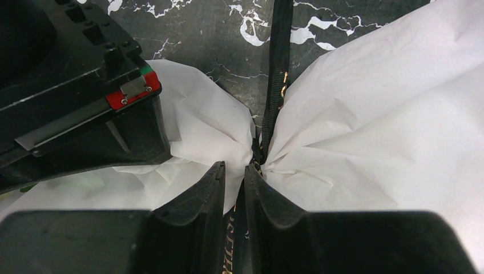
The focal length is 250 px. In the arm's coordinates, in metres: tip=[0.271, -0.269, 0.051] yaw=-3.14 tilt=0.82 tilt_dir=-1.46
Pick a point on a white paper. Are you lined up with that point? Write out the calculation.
White paper: at (377, 146)
Going straight down, the gripper lands at: (234, 167)
Error right in the picture ≈ 0.074 m
Error up in the picture ≈ 0.016 m
Picture right, in the arm's axes = (cos(yaw), sin(yaw)) = (cos(-3.14), sin(-3.14)) = (-1.000, -0.002)
Picture up, in the arm's axes = (-sin(yaw), cos(yaw)) = (0.002, -1.000)
Move = error right × picture right + error up × picture up = 0.074 × (-1.000, -0.002) + 0.016 × (0.002, -1.000) = (-0.074, -0.016) m
Target = tip + move = (0.271, -0.269) + (-0.074, -0.016) = (0.197, -0.285) m
Length of the move = √((-0.074)² + (-0.016)²) = 0.076 m
Lined up (within 0.02 m)? 0.076 ≥ 0.02, so no
